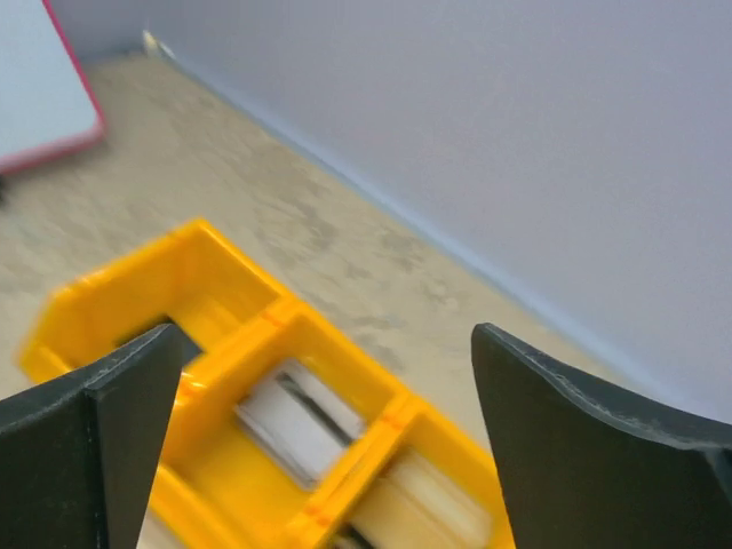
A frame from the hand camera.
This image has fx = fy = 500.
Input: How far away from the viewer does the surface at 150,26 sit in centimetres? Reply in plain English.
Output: From the lens, the surface at 150,26 is about 76.9 cm away.
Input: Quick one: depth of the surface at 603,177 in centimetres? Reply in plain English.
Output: Relative to the camera, the surface at 603,177 sits at a depth of 51.2 cm.
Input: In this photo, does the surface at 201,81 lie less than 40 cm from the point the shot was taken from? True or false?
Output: False.
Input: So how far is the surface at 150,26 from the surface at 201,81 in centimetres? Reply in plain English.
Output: The surface at 201,81 lies at a distance from the surface at 150,26 of about 16.1 cm.
